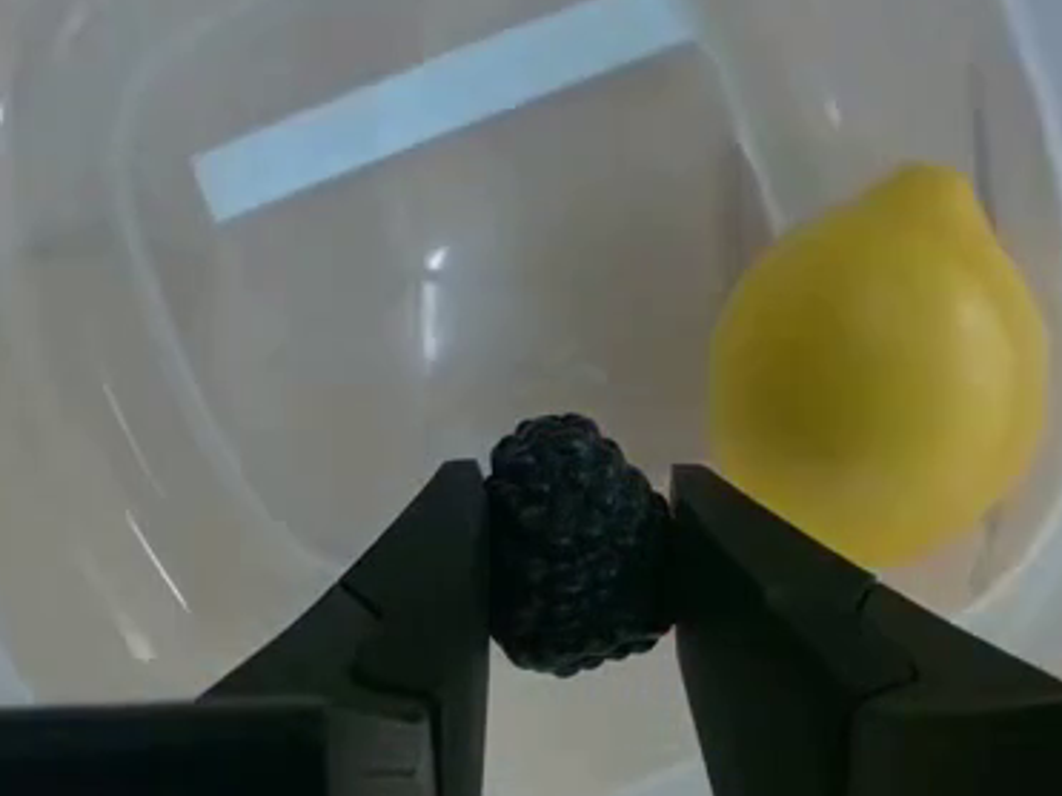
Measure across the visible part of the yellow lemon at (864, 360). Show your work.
Actual span: about 4.5 cm
Edge pixels: (790, 229), (963, 533)
Span in the image = sqrt((963 - 790)^2 + (533 - 229)^2) = 350 px
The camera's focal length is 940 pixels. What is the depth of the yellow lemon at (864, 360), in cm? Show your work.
Distance = focal length * actual span / span in the image = 940 * 4.5 / 350 = 12.1 cm
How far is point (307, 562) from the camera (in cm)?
16.7
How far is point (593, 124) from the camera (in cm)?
15.5
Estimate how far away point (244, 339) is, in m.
0.162
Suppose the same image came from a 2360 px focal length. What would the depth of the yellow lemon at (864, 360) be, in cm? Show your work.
Distance = focal length * actual span / span in the image = 2360 * 4.5 / 350 = 30.3 cm
